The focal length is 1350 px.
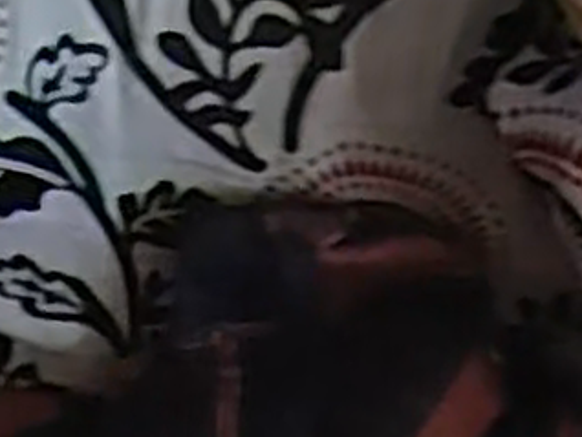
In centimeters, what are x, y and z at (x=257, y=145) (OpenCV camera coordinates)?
(-1.8, -3.8, 70.3)

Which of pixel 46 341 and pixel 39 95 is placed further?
pixel 46 341

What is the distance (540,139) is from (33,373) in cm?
34.0

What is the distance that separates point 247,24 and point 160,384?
0.203 meters

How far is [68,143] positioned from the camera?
697mm

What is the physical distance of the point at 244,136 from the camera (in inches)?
27.66

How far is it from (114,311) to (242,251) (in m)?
0.097

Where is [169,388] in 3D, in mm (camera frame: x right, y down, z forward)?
(-66, 93, 732)

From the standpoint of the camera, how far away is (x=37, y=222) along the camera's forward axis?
2.361ft

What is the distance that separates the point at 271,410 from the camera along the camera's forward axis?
27.46 inches

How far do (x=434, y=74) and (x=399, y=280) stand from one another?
0.105 metres

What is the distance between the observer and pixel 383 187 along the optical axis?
720mm

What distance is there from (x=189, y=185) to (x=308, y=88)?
0.279ft

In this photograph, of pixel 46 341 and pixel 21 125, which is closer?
pixel 21 125

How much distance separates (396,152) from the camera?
28.03 inches

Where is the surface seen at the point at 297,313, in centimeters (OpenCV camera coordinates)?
(0.3, 4.9, 69.3)

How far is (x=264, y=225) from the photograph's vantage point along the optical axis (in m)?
0.695

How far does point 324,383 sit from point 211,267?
8.5 centimetres

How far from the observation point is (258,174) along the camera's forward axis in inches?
28.08

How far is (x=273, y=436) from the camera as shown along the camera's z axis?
69.3cm
